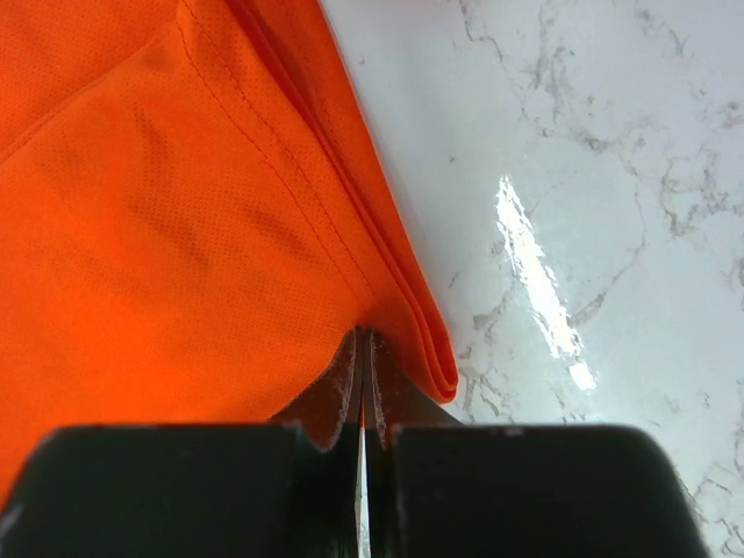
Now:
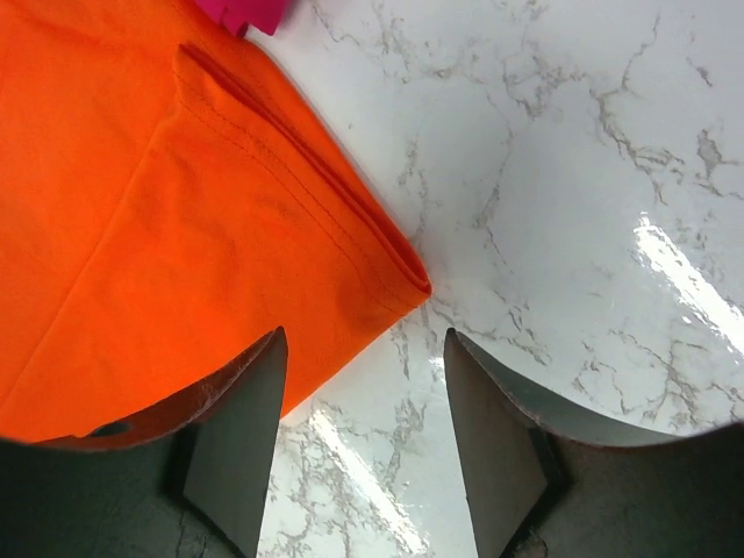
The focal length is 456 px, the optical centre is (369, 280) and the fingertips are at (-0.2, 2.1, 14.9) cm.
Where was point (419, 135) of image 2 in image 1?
[537, 205]
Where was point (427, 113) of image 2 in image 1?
[557, 183]
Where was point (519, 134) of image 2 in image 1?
[651, 247]
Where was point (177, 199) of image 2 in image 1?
[128, 178]
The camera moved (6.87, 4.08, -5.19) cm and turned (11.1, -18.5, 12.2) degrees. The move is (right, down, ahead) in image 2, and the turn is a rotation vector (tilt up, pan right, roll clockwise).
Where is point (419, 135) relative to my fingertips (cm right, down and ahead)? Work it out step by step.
Match in image 1: (537, 205)
Lens distortion: small
Corrected for the turn = (537, 205) rotated by (-11.1, 18.5, -12.2) degrees = (712, 232)
Shift in x = 712 − 419 = 293 px
Pixels from centre = 712 − 369 = 343 px
Depth = (focal length × move right − pixels from centre × move ahead) ÷ shift = (456 × 6.87 − 343 × (-5.19)) ÷ 293 = (3132.72 − (-1780.17)) ÷ 293 = 4912.89 ÷ 293 = 16.8 cm
Right of the camera = (x − centre x) × depth ÷ focal length = (419 − 369) × 16.8 ÷ 456 = 1.8 cm
Down from the camera = (y − centre y) × depth ÷ focal length = (135 − 280) × 16.8 ÷ 456 = -5.3 cm
From the fingertips = (right, down, depth) − fingertips = (1.8, -5.3, 16.8) − (-0.2, 2.1, 14.9) = (2.0, -7.4, 1.9) cm
Would closing now pinch that exact spot? no
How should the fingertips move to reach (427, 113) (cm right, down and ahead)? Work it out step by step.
Match in image 1: (557, 183)
Lens distortion: small
Corrected for the turn = (557, 183) rotated by (-11.1, 18.5, -12.2) degrees = (730, 201)
Shift in x = 730 − 427 = 303 px
Pixels from centre = 730 − 369 = 361 px
Depth = (focal length × move right − pixels from centre × move ahead) ÷ shift = (456 × 6.87 − 361 × (-5.19)) ÷ 303 = (3132.72 − (-1873.59)) ÷ 303 = 5006.31 ÷ 303 = 16.5 cm
Right of the camera = (x − centre x) × depth ÷ focal length = (427 − 369) × 16.5 ÷ 456 = 2.1 cm
Down from the camera = (y − centre y) × depth ÷ focal length = (113 − 280) × 16.5 ÷ 456 = -6.0 cm
From the fingertips = (right, down, depth) − fingertips = (2.1, -6.0, 16.5) − (-0.2, 2.1, 14.9) = (2.3, -8.1, 1.6) cm
Would closing now pinch that exact spot? no
